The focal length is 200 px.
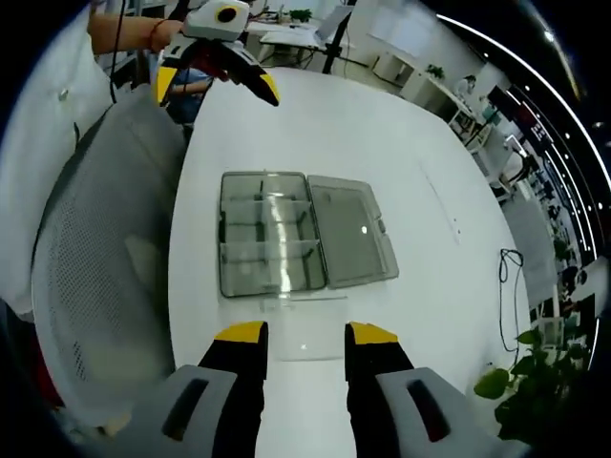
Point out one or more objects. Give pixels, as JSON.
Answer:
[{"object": "grey mesh chair", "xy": [96, 268]}]

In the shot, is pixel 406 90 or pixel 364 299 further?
pixel 406 90

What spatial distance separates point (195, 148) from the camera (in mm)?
309

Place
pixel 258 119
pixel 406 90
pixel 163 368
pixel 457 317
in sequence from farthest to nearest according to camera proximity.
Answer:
1. pixel 406 90
2. pixel 258 119
3. pixel 457 317
4. pixel 163 368

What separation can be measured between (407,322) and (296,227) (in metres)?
0.229

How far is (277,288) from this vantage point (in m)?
0.244

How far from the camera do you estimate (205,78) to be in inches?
27.41

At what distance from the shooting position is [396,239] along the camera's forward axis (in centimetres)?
33.0

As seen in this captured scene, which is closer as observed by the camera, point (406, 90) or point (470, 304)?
point (470, 304)

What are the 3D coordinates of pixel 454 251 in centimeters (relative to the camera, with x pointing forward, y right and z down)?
(36.7, 33.8, 4.1)

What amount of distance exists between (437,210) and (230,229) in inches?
17.50

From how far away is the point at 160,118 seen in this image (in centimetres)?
23.4

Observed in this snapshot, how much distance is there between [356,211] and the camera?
0.991 ft

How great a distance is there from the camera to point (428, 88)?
2.375 m

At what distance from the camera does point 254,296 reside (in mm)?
198

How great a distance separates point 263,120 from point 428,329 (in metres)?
0.521

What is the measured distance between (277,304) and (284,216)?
137 millimetres

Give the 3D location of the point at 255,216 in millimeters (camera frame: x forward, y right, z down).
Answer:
(281, -72, -25)
